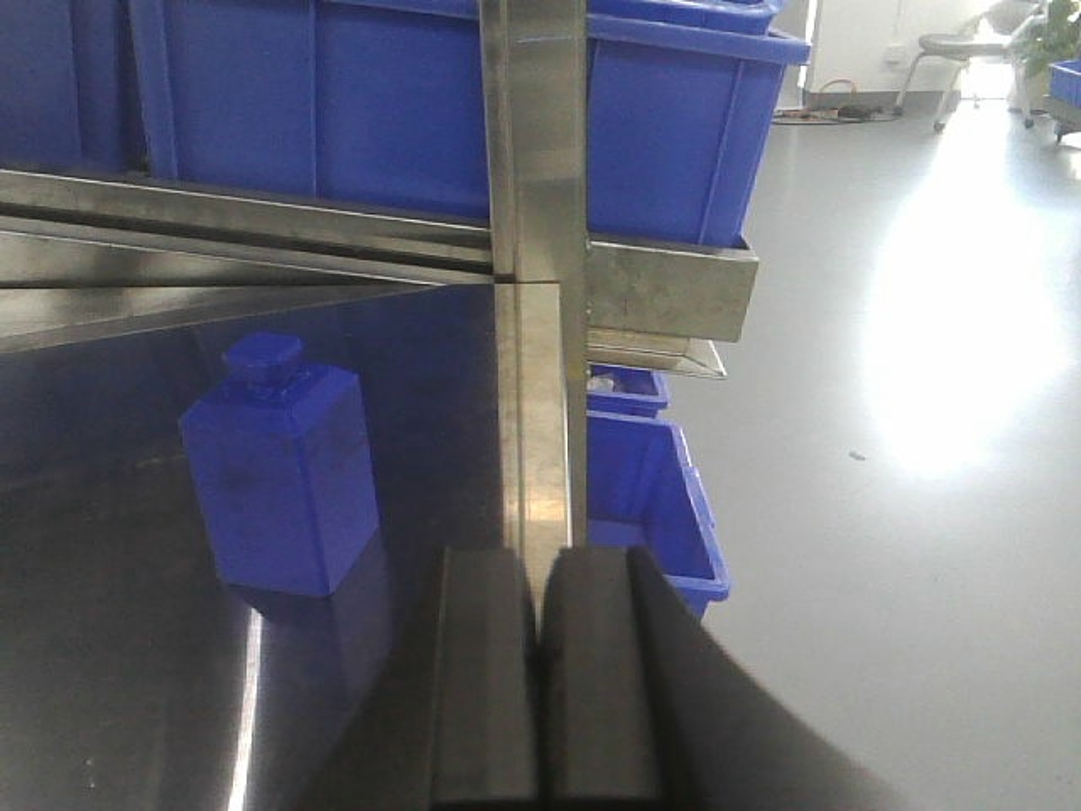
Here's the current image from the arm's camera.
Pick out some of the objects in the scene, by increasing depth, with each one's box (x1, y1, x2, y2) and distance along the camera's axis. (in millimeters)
1. blue plastic bottle: [181, 333, 378, 596]; 262 mm
2. blue plastic bin: [132, 0, 809, 247]; 568 mm
3. blue plastic bin: [0, 0, 140, 171]; 611 mm
4. blue plastic bin: [588, 412, 730, 617]; 1221 mm

